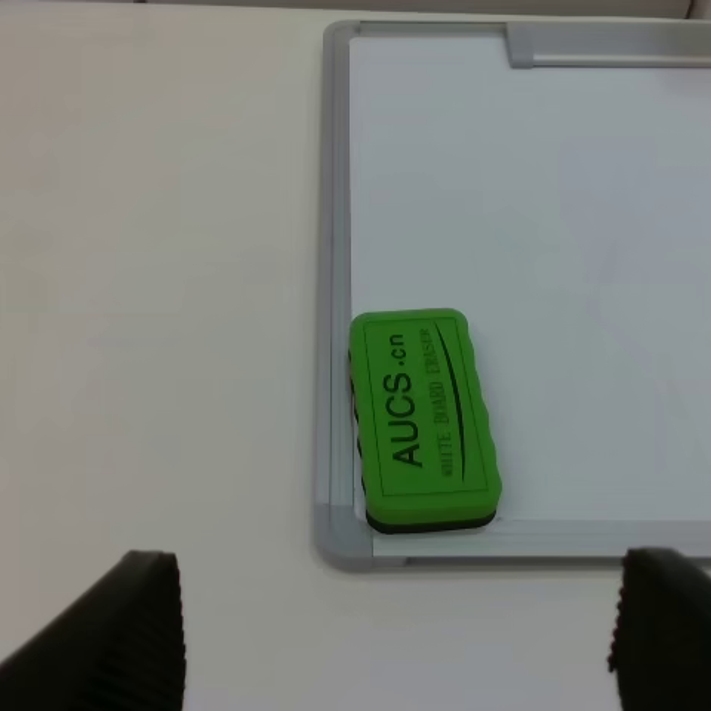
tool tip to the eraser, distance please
290 mm.
